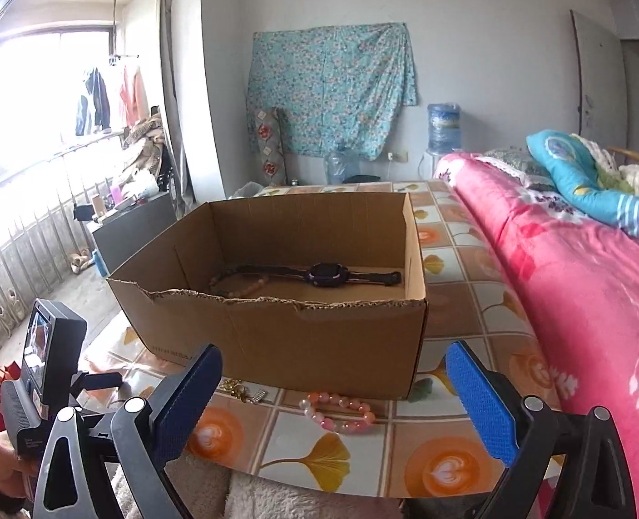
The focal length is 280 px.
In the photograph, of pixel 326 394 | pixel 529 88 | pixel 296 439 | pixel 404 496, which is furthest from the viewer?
pixel 529 88

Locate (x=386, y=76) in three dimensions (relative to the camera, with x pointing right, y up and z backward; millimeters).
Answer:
(475, 1381, -1721)

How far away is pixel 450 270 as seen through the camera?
354 millimetres

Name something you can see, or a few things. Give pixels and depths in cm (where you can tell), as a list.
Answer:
- cardboard box [283,334]: 19.1 cm
- watch [324,274]: 36.9 cm
- pink bead bracelet [339,412]

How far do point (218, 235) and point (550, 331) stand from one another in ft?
1.652

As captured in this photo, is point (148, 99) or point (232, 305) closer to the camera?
point (232, 305)

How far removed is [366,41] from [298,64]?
1.812 feet

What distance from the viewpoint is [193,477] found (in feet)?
0.577

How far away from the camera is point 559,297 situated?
9.95 inches

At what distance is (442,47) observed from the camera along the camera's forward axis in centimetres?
148.8

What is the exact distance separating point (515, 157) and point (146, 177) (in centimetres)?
193.8

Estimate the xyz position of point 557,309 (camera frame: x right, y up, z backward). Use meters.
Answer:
(0.295, -0.059, -0.249)

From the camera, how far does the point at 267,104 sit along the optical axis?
1.998m

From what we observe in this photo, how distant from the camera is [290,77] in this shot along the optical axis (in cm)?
185.7

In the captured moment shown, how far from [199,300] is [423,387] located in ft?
0.658

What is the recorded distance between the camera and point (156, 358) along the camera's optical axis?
278 mm

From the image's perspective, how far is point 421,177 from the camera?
81.30 inches

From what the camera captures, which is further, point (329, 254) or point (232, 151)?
point (232, 151)
